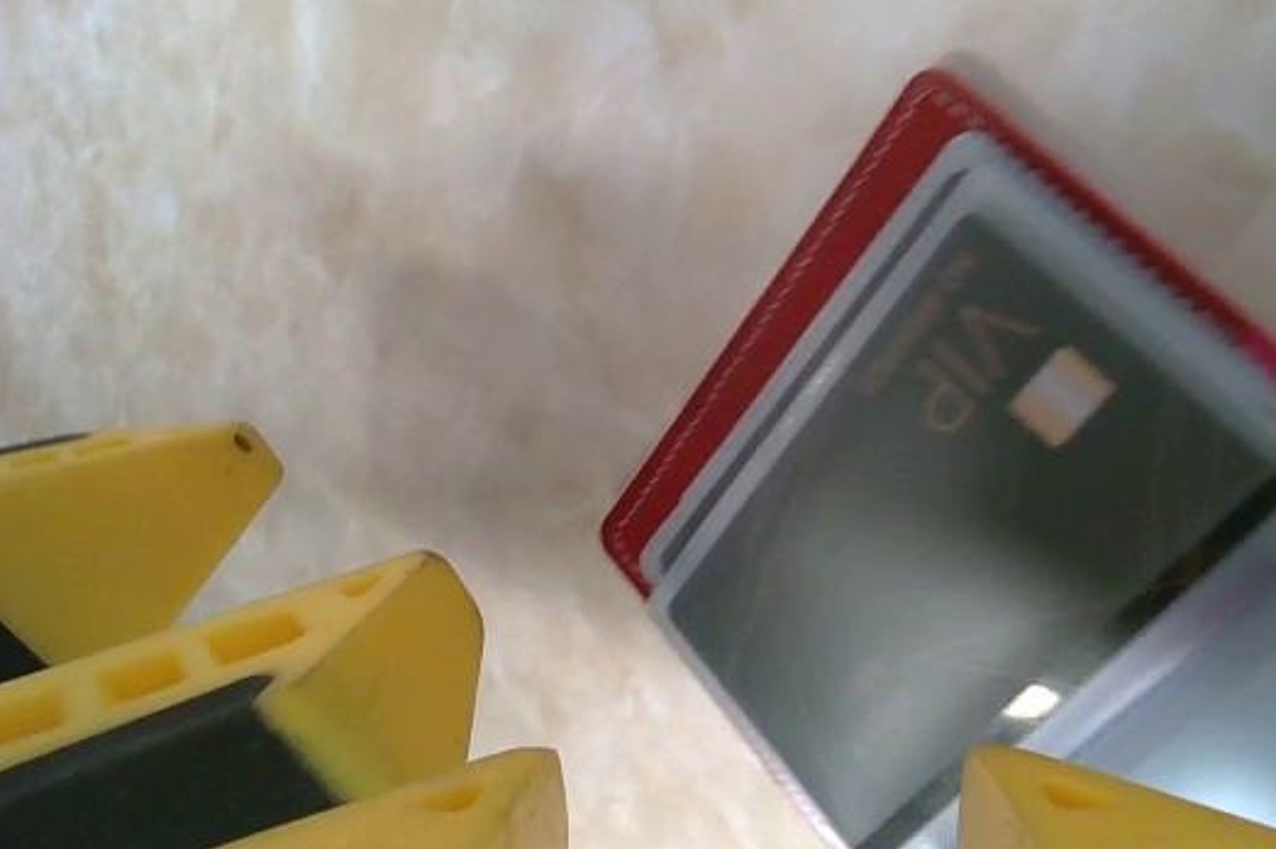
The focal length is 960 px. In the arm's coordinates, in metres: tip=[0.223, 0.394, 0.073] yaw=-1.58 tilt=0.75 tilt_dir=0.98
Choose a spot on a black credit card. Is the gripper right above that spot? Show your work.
Black credit card: pixel (1008, 481)
Going straight down, the gripper lands at: (990, 664)
Offset right in the image ≈ 0.003 m
Offset up in the image ≈ 0.026 m
Image right, in the arm's axes = (cos(yaw), sin(yaw)) = (cos(-1.58), sin(-1.58)) = (-0.009, -1.000)
Image up, in the arm's axes = (-sin(yaw), cos(yaw)) = (1.000, -0.009)
Move = offset right × image right + offset up × image up = 0.003 × (-0.009, -1.000) + 0.026 × (1.000, -0.009) = (0.026, -0.003) m
New position = tip + move = (0.223, 0.394) + (0.026, -0.003) = (0.249, 0.391) m
Length of the move = √(0.026² + (-0.003)²) = 0.026 m
Lined up (within 0.02 m)? 0.026 ≥ 0.02, so no
